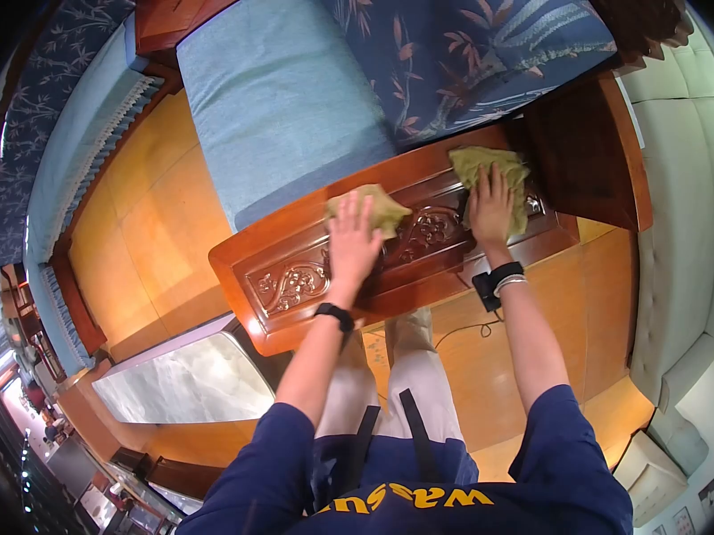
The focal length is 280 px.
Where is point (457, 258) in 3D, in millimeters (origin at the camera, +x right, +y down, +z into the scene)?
(202, -20, 529)

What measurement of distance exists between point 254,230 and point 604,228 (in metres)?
1.58

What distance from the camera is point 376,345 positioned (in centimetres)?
129.9

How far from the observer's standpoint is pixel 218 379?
0.91 meters

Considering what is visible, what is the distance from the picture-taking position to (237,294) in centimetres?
59.7

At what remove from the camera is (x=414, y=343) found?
32.87 inches

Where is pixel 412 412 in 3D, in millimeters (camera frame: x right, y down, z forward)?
(123, 327, 552)

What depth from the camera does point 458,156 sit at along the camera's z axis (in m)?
0.44

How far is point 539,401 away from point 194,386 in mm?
1204

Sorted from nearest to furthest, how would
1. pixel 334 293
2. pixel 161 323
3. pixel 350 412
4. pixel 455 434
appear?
1. pixel 334 293
2. pixel 455 434
3. pixel 350 412
4. pixel 161 323

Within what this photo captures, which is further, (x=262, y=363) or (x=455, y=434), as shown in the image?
(x=262, y=363)

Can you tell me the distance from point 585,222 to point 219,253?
152.4 centimetres

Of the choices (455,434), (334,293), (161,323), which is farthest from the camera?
(161,323)

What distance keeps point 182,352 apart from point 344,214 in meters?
0.87

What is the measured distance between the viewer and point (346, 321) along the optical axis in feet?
1.40

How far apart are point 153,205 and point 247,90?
103.6 centimetres

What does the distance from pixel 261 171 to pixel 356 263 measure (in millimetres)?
400

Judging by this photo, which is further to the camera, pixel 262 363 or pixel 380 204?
pixel 262 363

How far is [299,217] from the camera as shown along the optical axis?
531 millimetres

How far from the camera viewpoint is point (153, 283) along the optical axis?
1.37 m

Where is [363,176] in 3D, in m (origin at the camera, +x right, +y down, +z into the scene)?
(0.011, -0.170, 0.498)

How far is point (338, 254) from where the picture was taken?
1.605 ft
